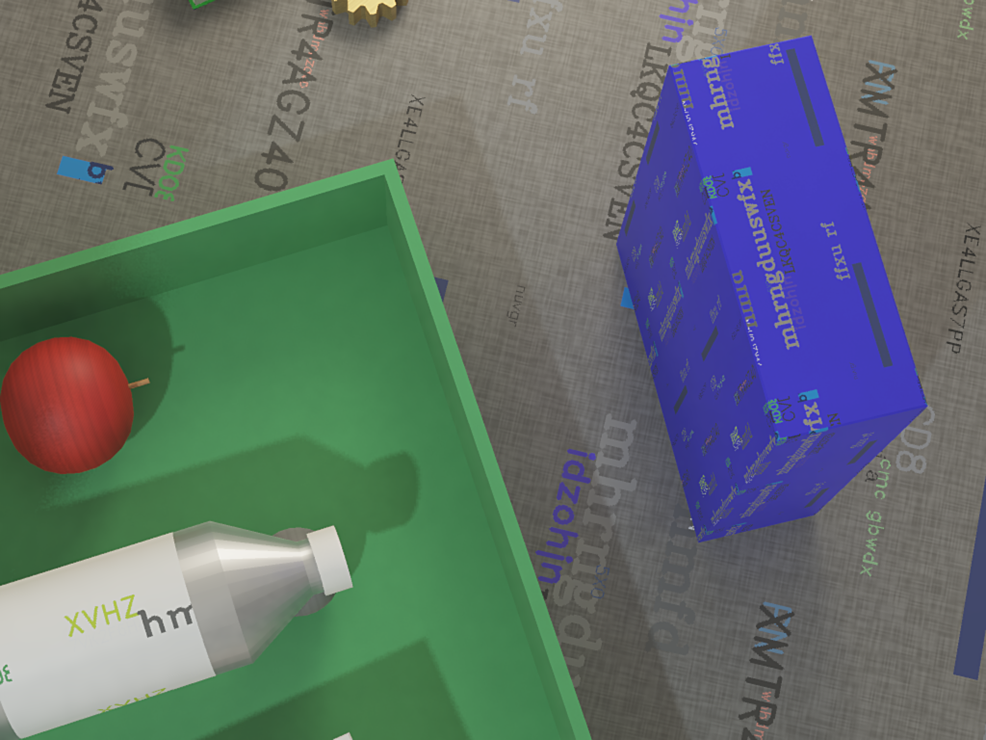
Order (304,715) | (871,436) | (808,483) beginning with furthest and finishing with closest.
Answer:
(304,715), (808,483), (871,436)

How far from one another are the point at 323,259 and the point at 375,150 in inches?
2.66

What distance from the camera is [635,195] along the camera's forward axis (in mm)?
898

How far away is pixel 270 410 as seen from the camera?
94.5 centimetres

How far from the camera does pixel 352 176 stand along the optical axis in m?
0.904

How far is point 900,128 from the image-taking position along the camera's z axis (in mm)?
1002

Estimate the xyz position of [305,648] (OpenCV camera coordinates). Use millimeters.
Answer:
(-92, 137, 913)

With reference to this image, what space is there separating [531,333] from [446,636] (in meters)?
0.163

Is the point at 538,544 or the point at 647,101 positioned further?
the point at 647,101

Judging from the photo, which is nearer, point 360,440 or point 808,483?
point 808,483

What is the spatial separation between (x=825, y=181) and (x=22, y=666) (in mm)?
401

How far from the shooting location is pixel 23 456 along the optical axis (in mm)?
897

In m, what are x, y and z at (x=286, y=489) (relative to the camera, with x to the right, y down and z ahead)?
(-0.104, 0.060, 0.934)

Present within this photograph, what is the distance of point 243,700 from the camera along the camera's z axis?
90.5 centimetres

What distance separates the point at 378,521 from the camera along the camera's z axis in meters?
0.932

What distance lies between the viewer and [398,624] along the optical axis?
918mm

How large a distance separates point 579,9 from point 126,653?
0.431m
